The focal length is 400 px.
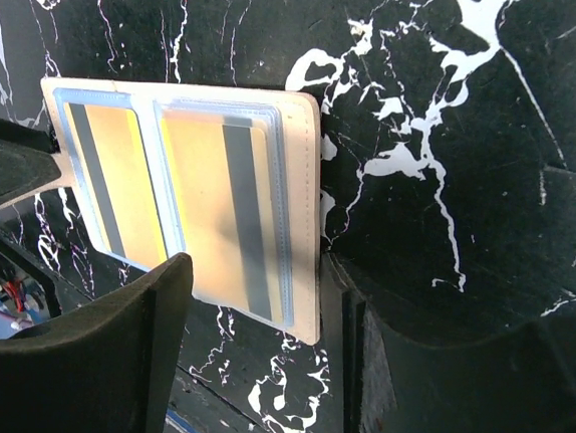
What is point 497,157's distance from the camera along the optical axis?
107 mm

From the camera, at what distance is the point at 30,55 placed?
20.0 cm

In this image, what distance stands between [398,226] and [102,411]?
9.9 cm

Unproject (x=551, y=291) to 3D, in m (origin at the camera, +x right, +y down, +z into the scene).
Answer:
(0.076, 0.022, 0.115)

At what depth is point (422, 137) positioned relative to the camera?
0.378 feet

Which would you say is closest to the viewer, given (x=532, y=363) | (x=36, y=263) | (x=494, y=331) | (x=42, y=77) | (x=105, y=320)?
(x=532, y=363)

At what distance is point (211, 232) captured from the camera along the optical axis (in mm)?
172

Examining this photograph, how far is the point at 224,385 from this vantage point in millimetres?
241

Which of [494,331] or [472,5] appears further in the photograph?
[494,331]

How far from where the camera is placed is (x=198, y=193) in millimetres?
166

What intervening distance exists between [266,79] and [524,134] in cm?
7.9

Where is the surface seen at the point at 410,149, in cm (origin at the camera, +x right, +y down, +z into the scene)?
(3.7, -2.0, 11.9)

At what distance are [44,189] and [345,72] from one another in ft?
0.581

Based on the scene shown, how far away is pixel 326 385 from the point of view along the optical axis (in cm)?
18.8

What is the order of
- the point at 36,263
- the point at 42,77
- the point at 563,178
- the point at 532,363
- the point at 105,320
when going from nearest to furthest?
the point at 532,363
the point at 105,320
the point at 563,178
the point at 42,77
the point at 36,263

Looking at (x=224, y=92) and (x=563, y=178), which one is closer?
(x=563, y=178)

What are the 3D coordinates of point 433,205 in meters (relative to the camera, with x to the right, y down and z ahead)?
(0.045, -0.003, 0.123)

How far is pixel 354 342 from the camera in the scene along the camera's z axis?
0.305ft

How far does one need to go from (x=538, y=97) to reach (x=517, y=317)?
0.067 metres

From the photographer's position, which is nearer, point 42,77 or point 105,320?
point 105,320

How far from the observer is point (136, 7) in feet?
0.490

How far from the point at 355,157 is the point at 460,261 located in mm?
47

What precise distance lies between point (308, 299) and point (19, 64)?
0.200 meters
